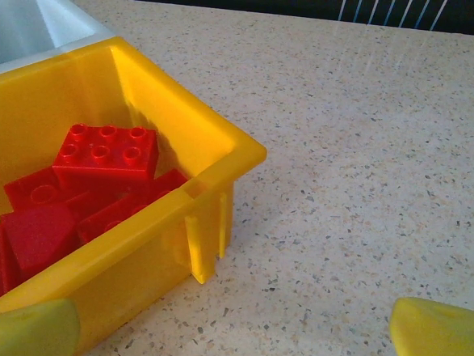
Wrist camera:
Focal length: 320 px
Based on this wrist cam shot, is the yellow bin at 100,84 left of where the TCP is now?
Answer: Yes
Based on this wrist cam shot, is the red lego at 98,158 left of where the TCP is now?
Answer: Yes
How far does the TCP still need to travel forward to reach the level of the yellow bin at 100,84? Use a full sentence.
Answer: In the pointing direction, the distance still to close between the jaws and the yellow bin at 100,84 is 4.7 inches.
What's the remaining forward stroke to the red lego at 98,158? Use a full sentence.
Answer: In the pointing direction, the distance still to close between the jaws and the red lego at 98,158 is 3.3 inches.
Measure how far the red lego at 98,158 sits above or below the gripper's centerline in the wrist view. Use a full sentence.
Answer: In the gripper's own frame, the red lego at 98,158's up/down displacement from the approach line is 0.8 inches up.
